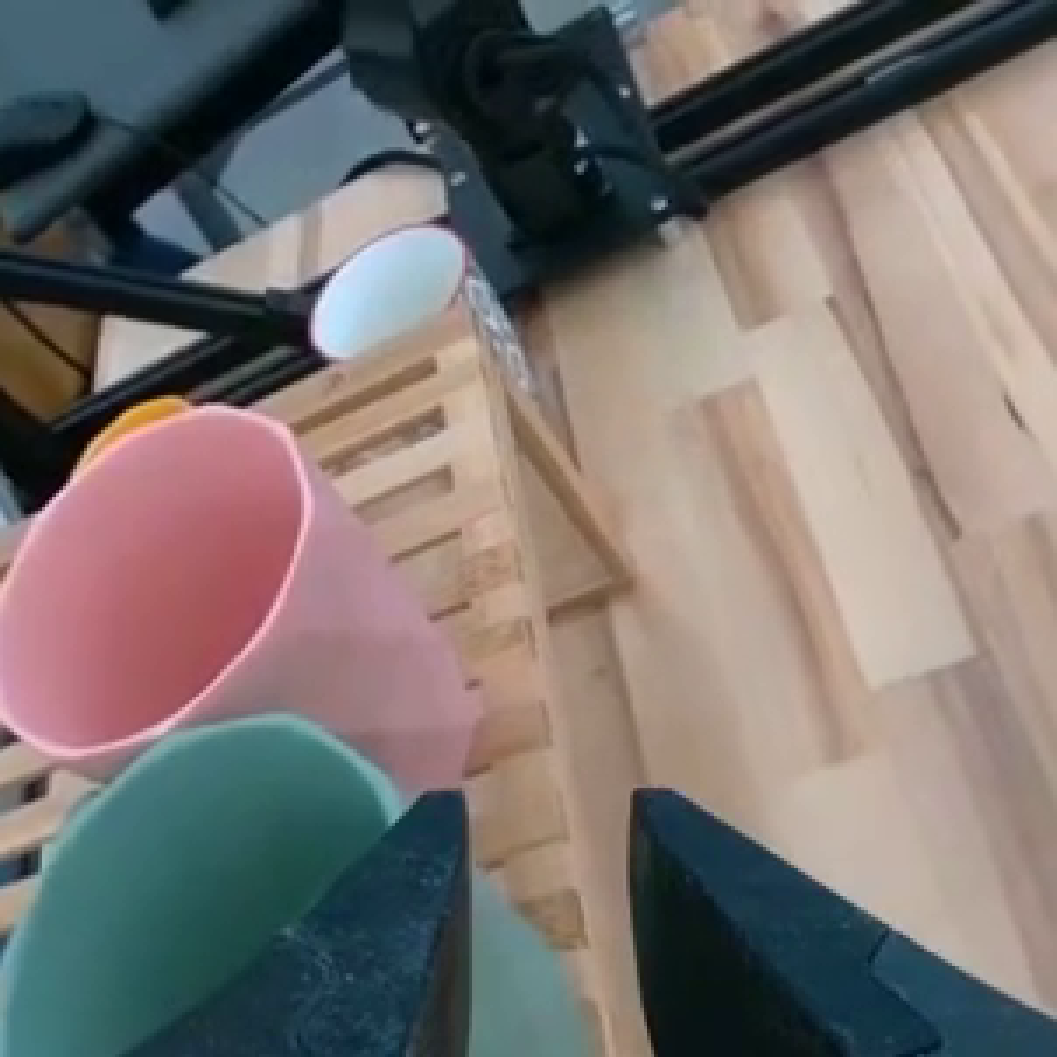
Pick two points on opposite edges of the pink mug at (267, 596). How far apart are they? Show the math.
Physical size ≈ 9.7 cm
Endpoints: (2, 588), (422, 602)
Apparent size = √((422 - 2)² + (602 - 588)²) = 420 px
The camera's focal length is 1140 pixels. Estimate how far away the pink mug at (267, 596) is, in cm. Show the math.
Depth = focal length × physical size / apparent size = 1140 × 9.7 / 420 = 26.3 cm
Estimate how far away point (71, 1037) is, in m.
0.213
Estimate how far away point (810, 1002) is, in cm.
6.6
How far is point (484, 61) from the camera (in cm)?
53.1
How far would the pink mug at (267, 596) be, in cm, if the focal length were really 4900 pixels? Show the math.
Depth = focal length × physical size / apparent size = 4900 × 9.7 / 420 = 113.2 cm
